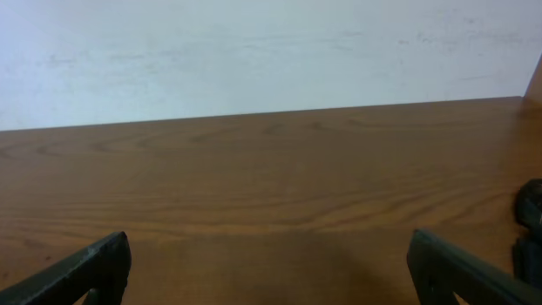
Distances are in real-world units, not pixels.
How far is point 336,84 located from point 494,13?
309 millimetres

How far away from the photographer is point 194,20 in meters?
0.522

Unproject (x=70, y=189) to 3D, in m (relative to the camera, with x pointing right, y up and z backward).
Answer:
(-0.299, -0.055, -0.413)

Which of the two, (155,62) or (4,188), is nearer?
(4,188)

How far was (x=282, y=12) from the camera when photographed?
518 millimetres

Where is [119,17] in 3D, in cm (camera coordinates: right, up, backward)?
(-28.3, 25.2, -51.8)

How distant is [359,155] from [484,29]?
372 millimetres

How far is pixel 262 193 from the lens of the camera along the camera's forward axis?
382 millimetres

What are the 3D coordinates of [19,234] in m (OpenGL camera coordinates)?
(-0.308, -0.101, -0.339)

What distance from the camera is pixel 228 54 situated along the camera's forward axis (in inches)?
21.82

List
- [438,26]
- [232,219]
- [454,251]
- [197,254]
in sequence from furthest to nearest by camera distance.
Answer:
[438,26]
[232,219]
[197,254]
[454,251]

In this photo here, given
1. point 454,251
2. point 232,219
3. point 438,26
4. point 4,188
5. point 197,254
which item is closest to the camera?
point 454,251

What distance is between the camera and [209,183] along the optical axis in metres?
0.407

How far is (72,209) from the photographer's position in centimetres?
37.3

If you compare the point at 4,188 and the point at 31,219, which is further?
the point at 4,188

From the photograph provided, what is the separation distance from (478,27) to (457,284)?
2.105 feet

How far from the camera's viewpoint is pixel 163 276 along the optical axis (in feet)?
0.917

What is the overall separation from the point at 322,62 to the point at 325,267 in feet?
1.355

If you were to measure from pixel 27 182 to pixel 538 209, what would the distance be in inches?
27.04

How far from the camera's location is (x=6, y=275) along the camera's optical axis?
11.43 inches

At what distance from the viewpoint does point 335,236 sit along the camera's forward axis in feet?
1.022

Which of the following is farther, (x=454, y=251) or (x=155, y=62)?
(x=155, y=62)

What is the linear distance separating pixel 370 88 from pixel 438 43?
0.149m
